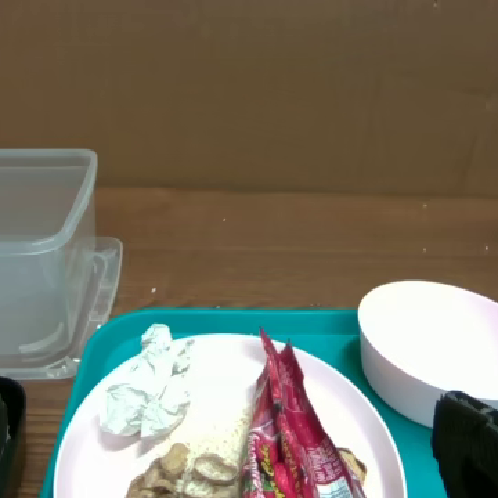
the move, not forward, that aims the claw at the red wrapper located at (295, 465)? A rough figure will do.
right: 4 centimeters; down: 12 centimeters
the move, not forward, that aims the claw at the plate located at (101, 458)? A rough figure will do.
left: 7 centimeters; down: 15 centimeters
hmm, the bowl located at (448, 340)... left of my hand or right?
right
i need the depth for the plate located at (101, 458)
A rough figure will do.
roughly 25 centimeters
how far forward must the claw go to be level with the bowl located at (448, 340)
A rough figure will do.
roughly 21 centimeters
How far is the red wrapper located at (295, 465) beyond where the jaws currently end, along the gripper axis? A rough figure will do.
roughly 8 centimeters
